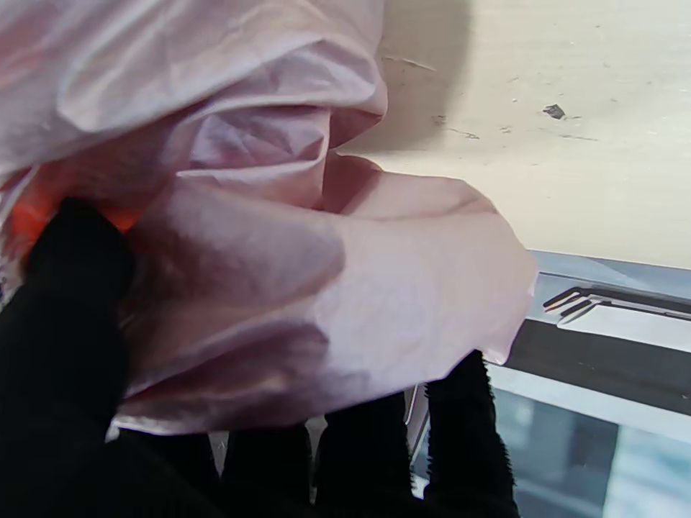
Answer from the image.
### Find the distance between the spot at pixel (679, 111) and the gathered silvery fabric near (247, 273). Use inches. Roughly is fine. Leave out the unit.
10

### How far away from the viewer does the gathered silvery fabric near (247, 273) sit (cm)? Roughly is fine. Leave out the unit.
9

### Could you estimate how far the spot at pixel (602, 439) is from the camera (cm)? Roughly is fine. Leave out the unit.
45

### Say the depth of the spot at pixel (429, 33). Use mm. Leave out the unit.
211

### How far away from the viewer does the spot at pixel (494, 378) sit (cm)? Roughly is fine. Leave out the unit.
50

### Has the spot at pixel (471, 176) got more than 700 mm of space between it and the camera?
no

